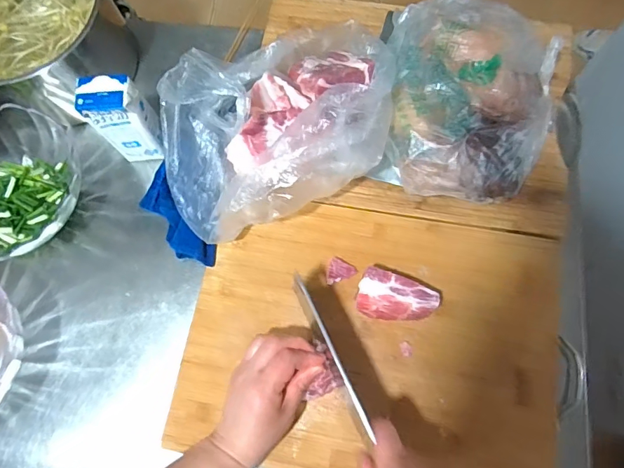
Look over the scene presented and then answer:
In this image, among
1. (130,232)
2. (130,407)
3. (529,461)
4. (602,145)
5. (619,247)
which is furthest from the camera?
(602,145)

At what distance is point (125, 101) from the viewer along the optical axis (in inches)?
18.98

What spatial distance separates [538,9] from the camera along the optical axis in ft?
6.782

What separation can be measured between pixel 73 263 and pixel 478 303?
0.493 meters

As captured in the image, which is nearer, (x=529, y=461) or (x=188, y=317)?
(x=529, y=461)

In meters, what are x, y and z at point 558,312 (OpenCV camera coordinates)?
(0.270, 0.087, 0.492)

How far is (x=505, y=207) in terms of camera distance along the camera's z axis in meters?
0.529

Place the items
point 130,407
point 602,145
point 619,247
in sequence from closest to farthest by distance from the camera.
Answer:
point 130,407
point 619,247
point 602,145

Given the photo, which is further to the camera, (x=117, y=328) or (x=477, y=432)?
(x=117, y=328)

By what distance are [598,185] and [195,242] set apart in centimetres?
124.7

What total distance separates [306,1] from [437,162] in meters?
0.324

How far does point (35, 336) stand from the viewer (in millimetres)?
532

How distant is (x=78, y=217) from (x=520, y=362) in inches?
21.87

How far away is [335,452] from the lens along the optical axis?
46.1 cm

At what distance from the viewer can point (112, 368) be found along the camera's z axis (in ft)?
1.705

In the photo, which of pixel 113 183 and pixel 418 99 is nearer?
pixel 418 99

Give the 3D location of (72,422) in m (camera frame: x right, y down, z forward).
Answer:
(-0.268, 0.211, 0.501)

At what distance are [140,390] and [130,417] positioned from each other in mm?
29

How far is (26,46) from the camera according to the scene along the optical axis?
1.920 feet

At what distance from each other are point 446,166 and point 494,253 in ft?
0.402

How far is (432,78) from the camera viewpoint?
48.9cm

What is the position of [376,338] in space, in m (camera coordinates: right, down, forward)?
(0.070, 0.114, 0.491)

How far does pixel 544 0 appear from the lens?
6.664 feet
